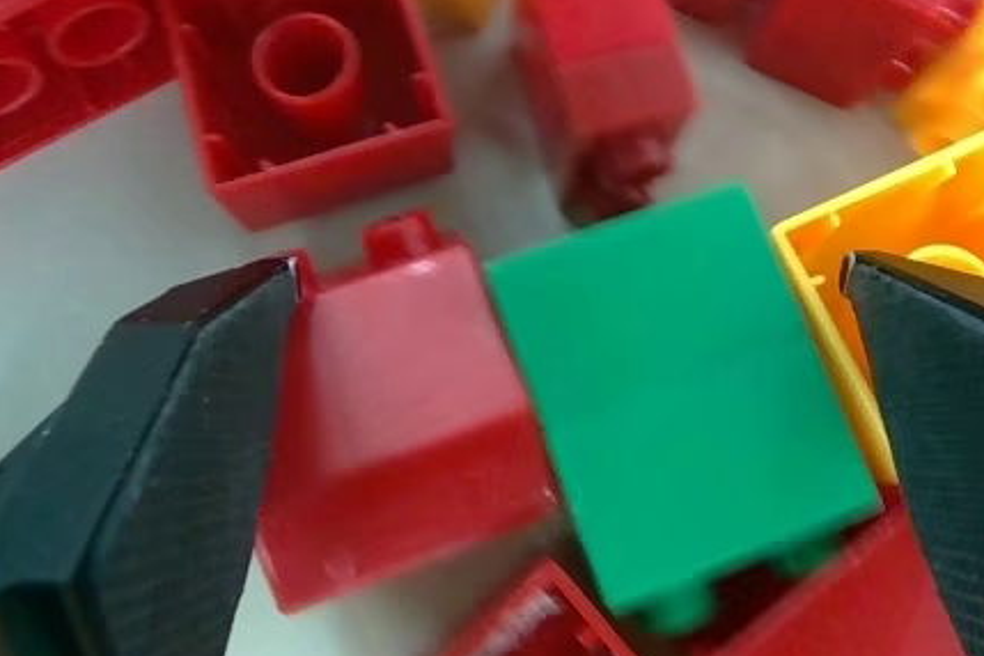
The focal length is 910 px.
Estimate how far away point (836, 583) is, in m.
0.093
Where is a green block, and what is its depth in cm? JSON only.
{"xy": [696, 430], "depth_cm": 9.6}
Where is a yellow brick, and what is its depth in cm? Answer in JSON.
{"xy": [962, 209], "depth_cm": 11.4}
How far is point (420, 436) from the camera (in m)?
0.095
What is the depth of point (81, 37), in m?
0.112
